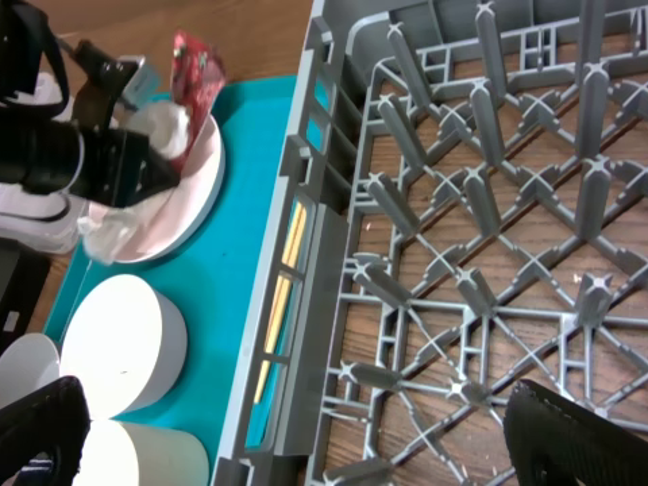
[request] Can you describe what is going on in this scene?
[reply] A grey plastic rack with upright prongs stands on a wooden surface, beside a teal surface holding white round containers and a plate with crumpled rubbish on it. Black robot equipment reaches in over the plate, and black gripper fingers show at the bottom edge of the view.
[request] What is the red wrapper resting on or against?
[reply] The round plate
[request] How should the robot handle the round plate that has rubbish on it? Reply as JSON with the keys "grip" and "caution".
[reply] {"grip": "hold it by the rim and keep it level", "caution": "clear the loose rubbish first so it does not slide off"}
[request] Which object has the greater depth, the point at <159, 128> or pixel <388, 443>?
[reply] point at <159, 128>
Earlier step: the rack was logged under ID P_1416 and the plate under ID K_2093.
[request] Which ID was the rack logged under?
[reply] The rack was logged under ID P_1416.
